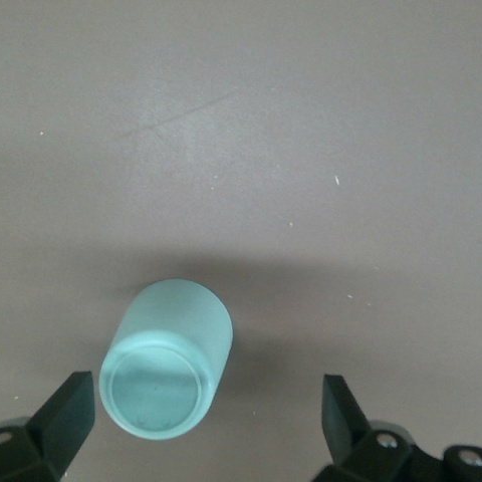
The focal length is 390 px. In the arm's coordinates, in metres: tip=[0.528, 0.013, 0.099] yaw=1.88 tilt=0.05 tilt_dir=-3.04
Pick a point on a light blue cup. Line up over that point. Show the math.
Light blue cup: pixel (165, 362)
Going straight down, the gripper lands at: (215, 355)
Offset right in the image ≈ -0.023 m
Offset up in the image ≈ 0.002 m
Image right, in the arm's axes = (cos(yaw), sin(yaw)) = (cos(1.88), sin(1.88)) = (-0.304, 0.953)
Image up, in the arm's axes = (-sin(yaw), cos(yaw)) = (-0.953, -0.304)
Move = offset right × image right + offset up × image up = -0.023 × (-0.304, 0.953) + 0.002 × (-0.953, -0.304) = (0.005, -0.023) m
Goal = tip + move = (0.528, 0.013) + (0.005, -0.023) = (0.533, -0.010) m
Length of the move = √(0.005² + (-0.023)²) = 0.024 m
Lined up to begin with (within 0.02 m)? 0.024 ≥ 0.02, so no
